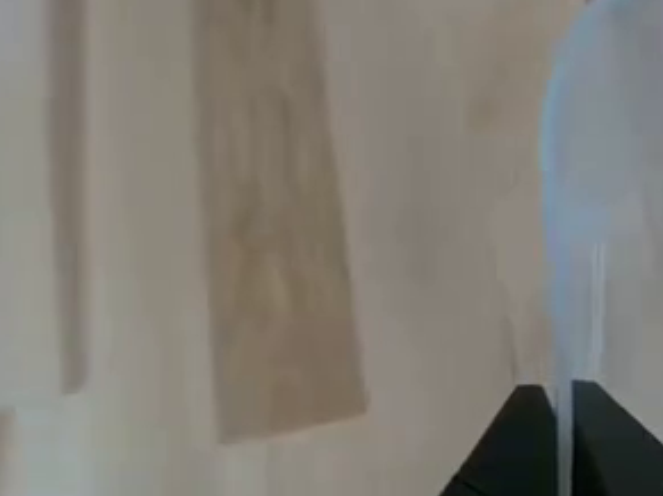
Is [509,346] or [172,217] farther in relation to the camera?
[172,217]

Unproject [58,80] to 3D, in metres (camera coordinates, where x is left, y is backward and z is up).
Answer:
(0.098, -0.300, 0.061)

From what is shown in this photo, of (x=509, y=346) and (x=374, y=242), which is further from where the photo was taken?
(x=374, y=242)

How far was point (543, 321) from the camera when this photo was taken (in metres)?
0.20

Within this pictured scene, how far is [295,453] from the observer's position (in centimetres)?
21.3

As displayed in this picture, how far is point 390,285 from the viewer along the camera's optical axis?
21.9cm

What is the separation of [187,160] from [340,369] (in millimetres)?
94

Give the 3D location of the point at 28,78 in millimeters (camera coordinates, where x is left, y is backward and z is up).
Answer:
(110, -306, 62)

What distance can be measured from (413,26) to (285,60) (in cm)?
4.5

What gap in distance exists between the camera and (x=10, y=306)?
0.27 metres

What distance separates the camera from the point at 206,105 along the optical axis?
0.882 ft

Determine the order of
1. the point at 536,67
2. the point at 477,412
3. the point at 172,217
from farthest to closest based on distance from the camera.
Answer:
the point at 172,217 > the point at 536,67 > the point at 477,412

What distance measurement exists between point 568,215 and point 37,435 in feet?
0.58

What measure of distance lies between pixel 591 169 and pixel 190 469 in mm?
146

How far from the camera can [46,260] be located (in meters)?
0.27

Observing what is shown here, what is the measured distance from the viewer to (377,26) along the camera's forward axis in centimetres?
25.3

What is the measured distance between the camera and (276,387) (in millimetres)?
222

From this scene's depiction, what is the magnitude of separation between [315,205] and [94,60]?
0.370 ft

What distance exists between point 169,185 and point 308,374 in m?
0.09

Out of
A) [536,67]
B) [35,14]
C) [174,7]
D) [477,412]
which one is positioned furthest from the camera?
[35,14]

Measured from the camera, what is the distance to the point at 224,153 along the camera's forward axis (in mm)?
259

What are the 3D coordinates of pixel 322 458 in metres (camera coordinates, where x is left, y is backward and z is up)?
(0.002, -0.209, -0.059)

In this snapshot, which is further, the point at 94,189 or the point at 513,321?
the point at 94,189
